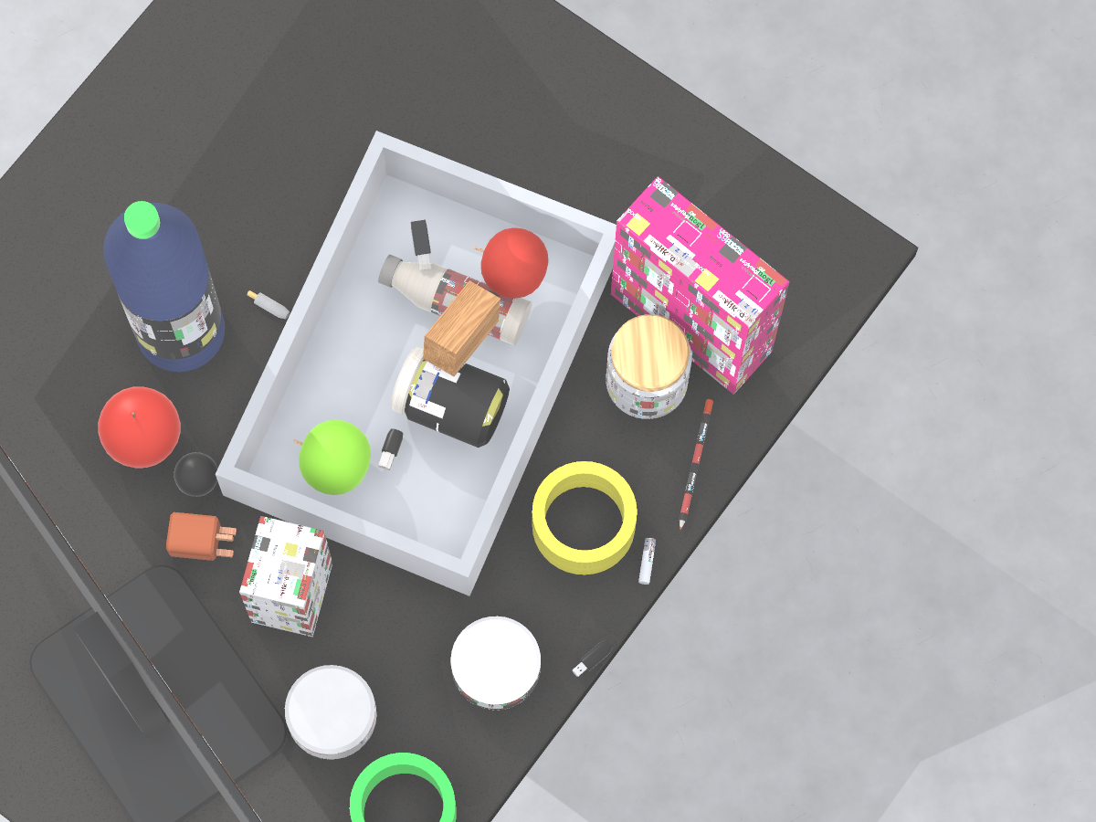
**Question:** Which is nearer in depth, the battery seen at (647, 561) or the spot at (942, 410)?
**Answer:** battery seen at (647, 561)

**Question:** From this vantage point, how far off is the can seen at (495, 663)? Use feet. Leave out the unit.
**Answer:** 9.1

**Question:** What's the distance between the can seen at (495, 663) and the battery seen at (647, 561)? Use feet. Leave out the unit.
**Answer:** 0.6

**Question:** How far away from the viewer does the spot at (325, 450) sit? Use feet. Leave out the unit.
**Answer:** 9.2

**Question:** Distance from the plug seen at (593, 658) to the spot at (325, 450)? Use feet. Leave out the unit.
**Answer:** 1.1

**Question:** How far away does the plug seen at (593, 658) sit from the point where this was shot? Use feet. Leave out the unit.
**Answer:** 9.2

